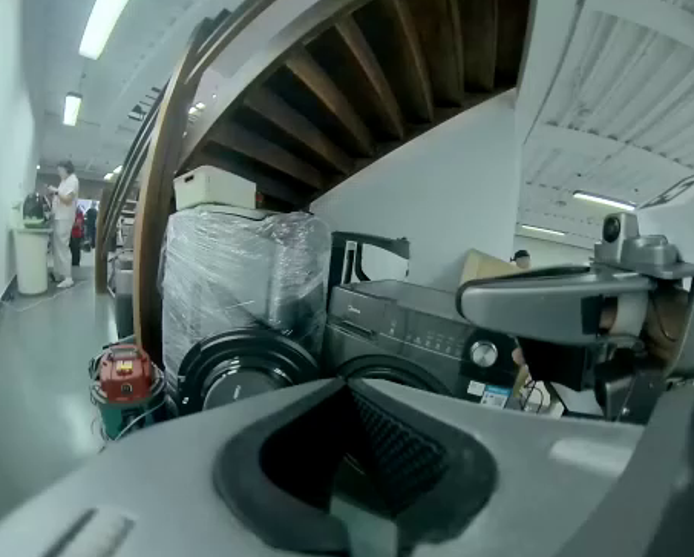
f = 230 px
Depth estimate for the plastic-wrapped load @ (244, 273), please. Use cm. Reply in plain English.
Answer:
From where the picture was taken, the plastic-wrapped load @ (244, 273) is about 73.3 centimeters away.
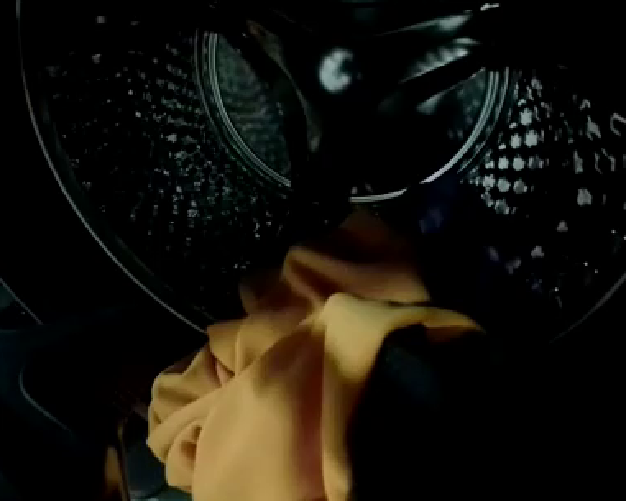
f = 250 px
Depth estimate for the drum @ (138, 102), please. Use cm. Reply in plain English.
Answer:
From where the picture was taken, the drum @ (138, 102) is about 24.9 centimeters away.
